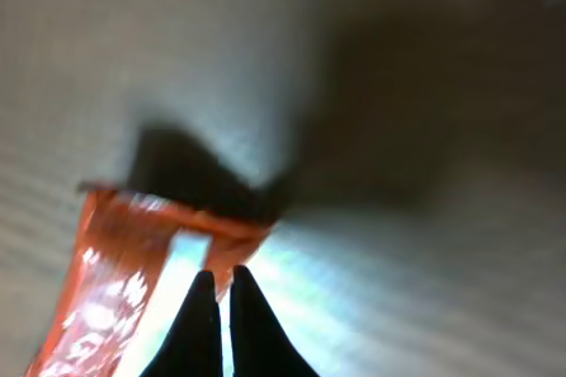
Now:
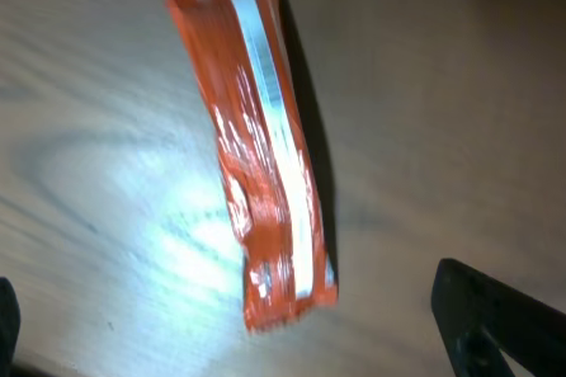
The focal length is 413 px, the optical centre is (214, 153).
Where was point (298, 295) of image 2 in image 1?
out of view
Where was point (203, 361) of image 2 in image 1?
out of view
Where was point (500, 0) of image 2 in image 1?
out of view
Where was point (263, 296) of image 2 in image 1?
out of view
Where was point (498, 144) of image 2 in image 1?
out of view
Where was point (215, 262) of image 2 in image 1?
out of view
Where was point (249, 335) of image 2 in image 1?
out of view
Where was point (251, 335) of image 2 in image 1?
out of view
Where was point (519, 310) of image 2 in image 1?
on the gripper
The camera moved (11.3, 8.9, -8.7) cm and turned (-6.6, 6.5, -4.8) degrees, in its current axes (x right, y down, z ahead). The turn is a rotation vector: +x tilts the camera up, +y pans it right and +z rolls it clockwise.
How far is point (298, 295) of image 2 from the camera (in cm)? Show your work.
Same point in image 1: out of view, so can't triangulate
Depth ~ 20.7 cm
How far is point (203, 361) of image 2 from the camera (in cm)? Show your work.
Same point in image 1: out of view, so can't triangulate
Depth ~ 25.2 cm
